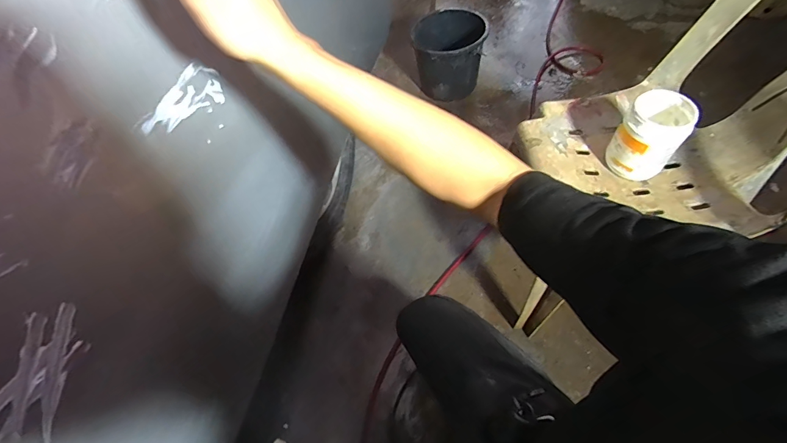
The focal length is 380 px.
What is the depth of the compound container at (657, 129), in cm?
67.5
